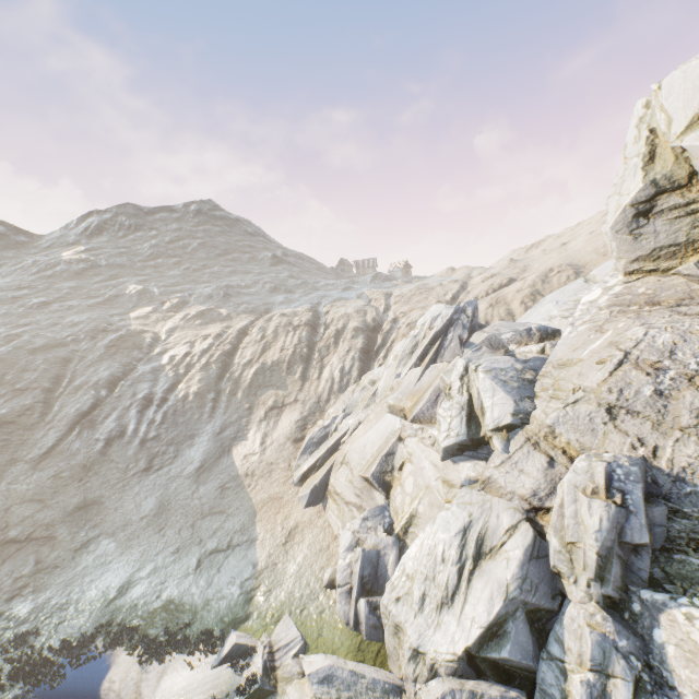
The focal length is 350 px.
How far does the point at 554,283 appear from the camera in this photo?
3488 cm

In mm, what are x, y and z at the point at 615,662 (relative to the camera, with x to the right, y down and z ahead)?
(6521, 7673, 8570)

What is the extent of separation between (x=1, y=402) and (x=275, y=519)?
30.5 meters

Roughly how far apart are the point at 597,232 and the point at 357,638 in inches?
2060

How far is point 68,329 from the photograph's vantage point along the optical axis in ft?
154

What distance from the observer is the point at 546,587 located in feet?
35.3

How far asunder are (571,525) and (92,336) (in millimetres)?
53393

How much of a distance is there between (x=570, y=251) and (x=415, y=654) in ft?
152

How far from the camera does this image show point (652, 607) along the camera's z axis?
8961mm

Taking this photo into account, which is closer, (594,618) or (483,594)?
(594,618)

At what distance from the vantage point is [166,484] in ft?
83.7

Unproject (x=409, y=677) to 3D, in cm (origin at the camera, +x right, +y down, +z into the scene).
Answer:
(189, 1044, 1112)

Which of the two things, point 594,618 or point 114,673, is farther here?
point 114,673

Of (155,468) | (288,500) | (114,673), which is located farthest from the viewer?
(155,468)

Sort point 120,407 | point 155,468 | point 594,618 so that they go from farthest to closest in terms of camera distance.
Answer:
point 120,407 → point 155,468 → point 594,618

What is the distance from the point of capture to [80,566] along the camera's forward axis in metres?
19.9

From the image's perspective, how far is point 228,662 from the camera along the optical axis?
45.5 feet

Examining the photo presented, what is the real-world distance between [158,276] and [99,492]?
56850mm

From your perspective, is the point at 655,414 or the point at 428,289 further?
the point at 428,289

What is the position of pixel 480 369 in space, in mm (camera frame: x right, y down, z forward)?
(6442, 997, 17250)

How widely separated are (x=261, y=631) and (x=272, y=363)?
83.0ft

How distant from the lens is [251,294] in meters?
63.2

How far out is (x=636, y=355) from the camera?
12.8 metres
